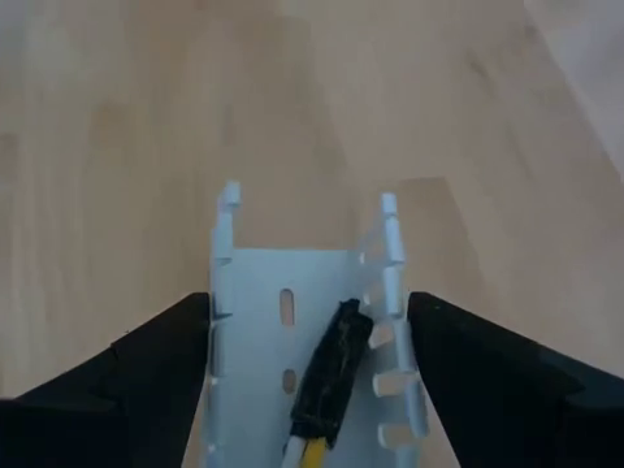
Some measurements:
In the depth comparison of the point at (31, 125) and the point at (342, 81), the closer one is the point at (31, 125).
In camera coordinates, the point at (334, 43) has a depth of 20.9 centimetres.
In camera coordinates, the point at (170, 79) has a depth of 18.3 centimetres.
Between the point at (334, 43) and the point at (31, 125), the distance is 14.3 centimetres.
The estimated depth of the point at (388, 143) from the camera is 19.0 centimetres.
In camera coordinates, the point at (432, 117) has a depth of 20.0 centimetres.
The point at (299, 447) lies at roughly 11.2 centimetres from the camera.
